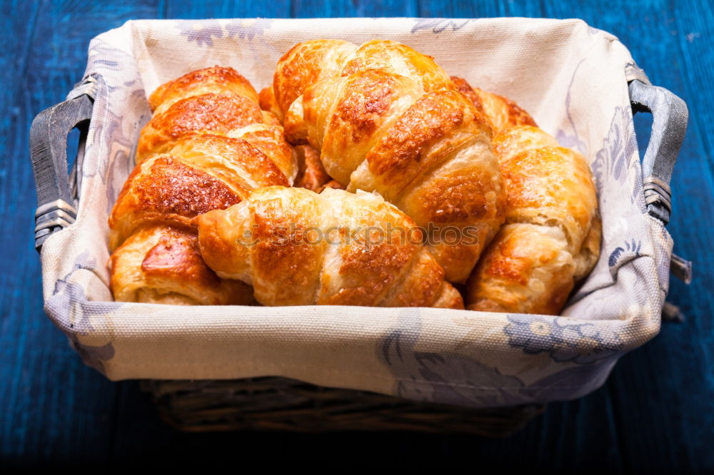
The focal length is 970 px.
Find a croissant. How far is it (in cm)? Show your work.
Location: (323, 250)
Endpoints: (197, 225), (458, 293)
Apparent size = √((458 − 197)² + (293 − 225)²) = 270 px
Real size ≈ 12.0 cm
Distance = focal length × real size / apparent size = 970 × 12.0 / 270 = 43.1 cm
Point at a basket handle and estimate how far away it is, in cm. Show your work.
Location: (57, 160)
Endpoints: (38, 250), (88, 78)
Apparent size = √((88 − 38)² + (250 − 78)²) = 179 px
Real size ≈ 8.5 cm
Distance = focal length × real size / apparent size = 970 × 8.5 / 179 = 46.1 cm
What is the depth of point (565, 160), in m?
0.49
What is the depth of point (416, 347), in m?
0.41
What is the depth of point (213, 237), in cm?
42.8
